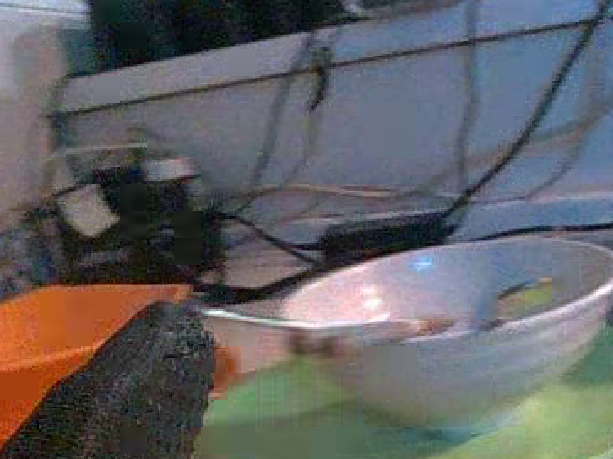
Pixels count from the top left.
Taking depth into account, the green plate at pixel x=431, y=453 and the point at x=27, y=17 are 78.4 centimeters apart.
In camera coordinates, the green plate at pixel x=431, y=453 has a depth of 28.7 centimeters.
The estimated distance from the point at x=75, y=434 to the point at x=539, y=196 is 66.2 centimeters.
Taking depth into account, the point at x=27, y=31 and the point at x=490, y=382 are 78.5 centimeters apart.
The distance of the point at x=65, y=402 from the point at x=588, y=216 is about 65.1 centimeters.
In this image, the depth of the point at x=539, y=196 is roughly 67.7 centimeters.
Between the point at x=490, y=382 and the point at x=27, y=31, the nearer to the camera turns out to be the point at x=490, y=382.
